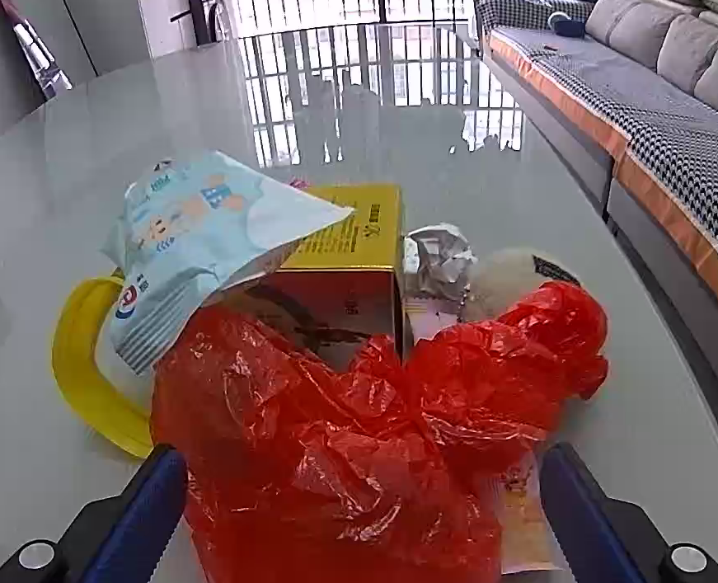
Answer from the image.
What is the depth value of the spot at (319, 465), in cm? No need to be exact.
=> Somewhere near 10 centimetres.
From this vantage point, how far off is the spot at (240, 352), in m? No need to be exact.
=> 0.12 metres, roughly.
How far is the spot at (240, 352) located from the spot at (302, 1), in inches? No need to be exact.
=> My estimate is 158 inches.
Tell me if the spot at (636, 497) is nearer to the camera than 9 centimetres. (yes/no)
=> No
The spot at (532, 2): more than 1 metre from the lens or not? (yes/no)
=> Yes
